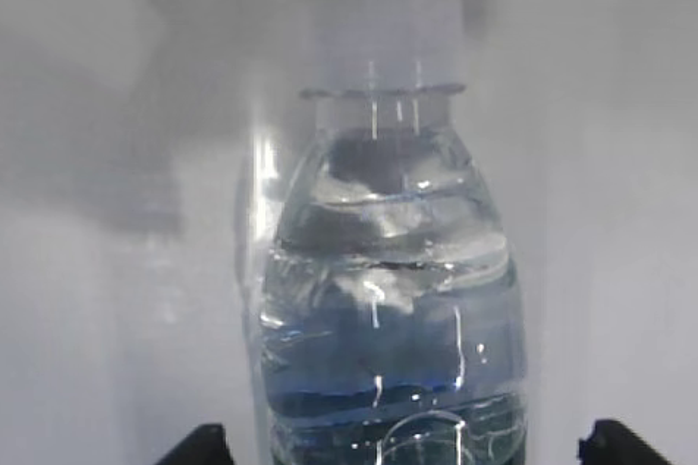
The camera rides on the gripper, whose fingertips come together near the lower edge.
Along the tool axis, the white cap near (377, 40) sits beyond the tool tip by 0.04 m.
In the tool frame, the up-or-down offset from the tool line to the white cap near (377, 40) is 0.06 m up.
